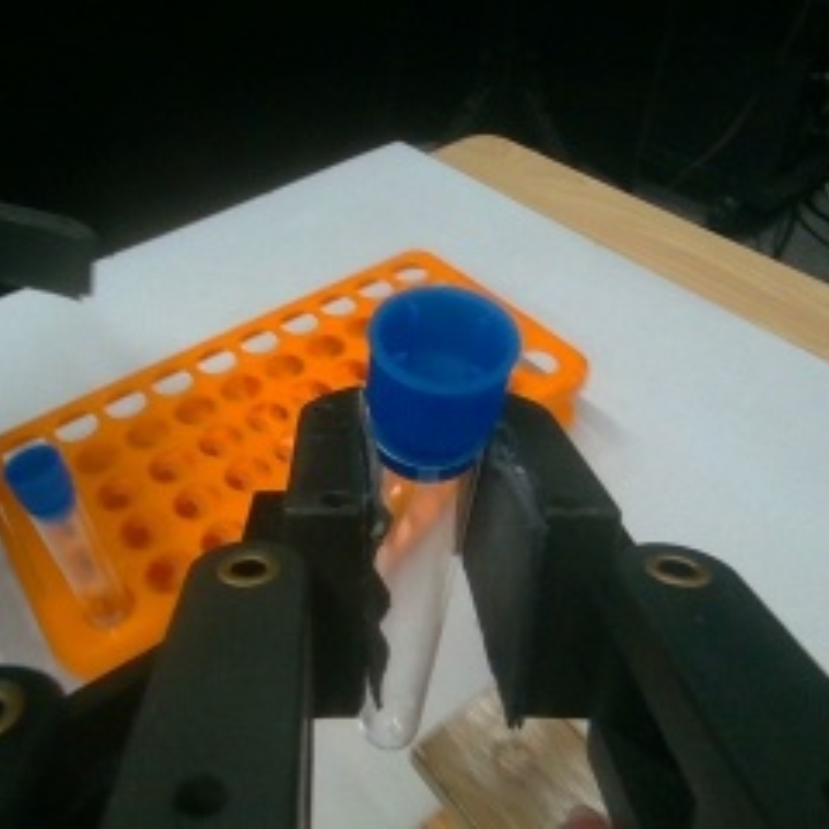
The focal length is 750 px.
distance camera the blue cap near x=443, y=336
3 in

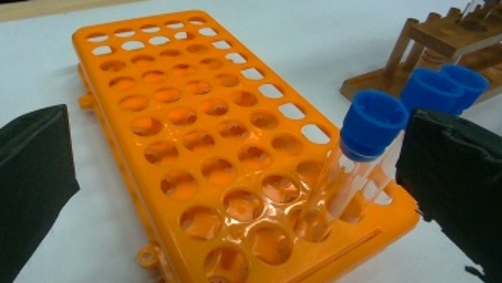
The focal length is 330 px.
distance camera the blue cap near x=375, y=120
4 in

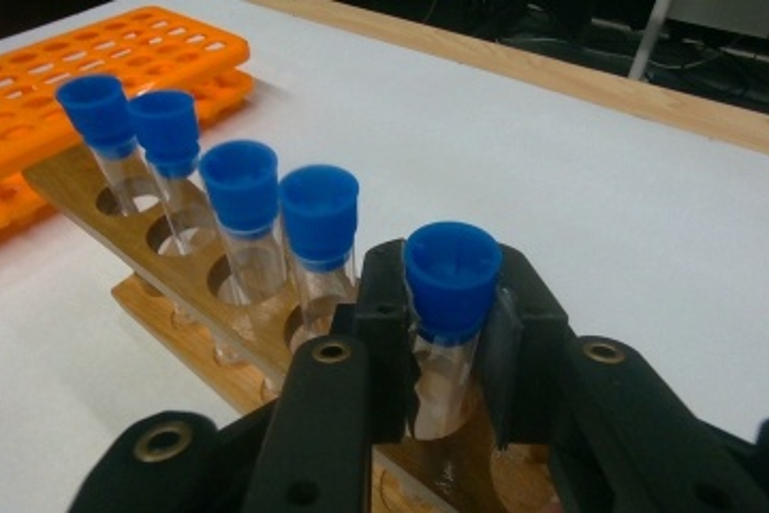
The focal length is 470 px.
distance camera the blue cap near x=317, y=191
3 in

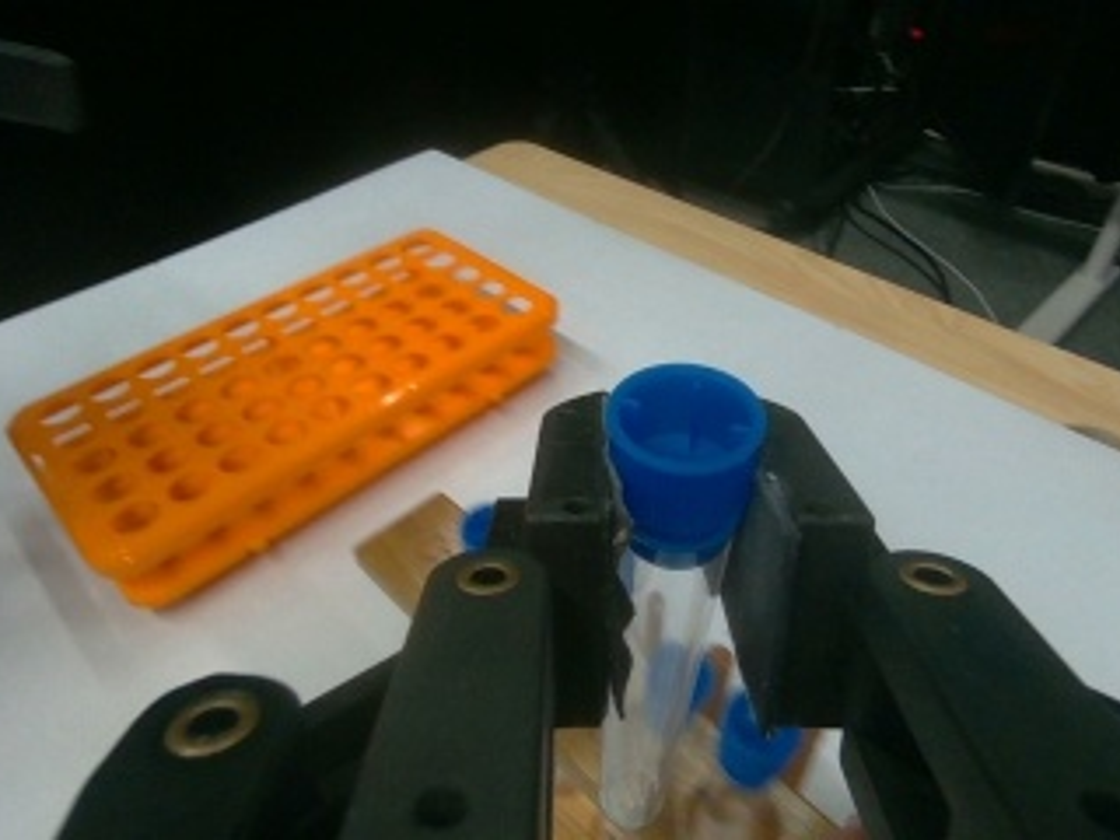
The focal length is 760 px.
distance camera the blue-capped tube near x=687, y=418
3 in

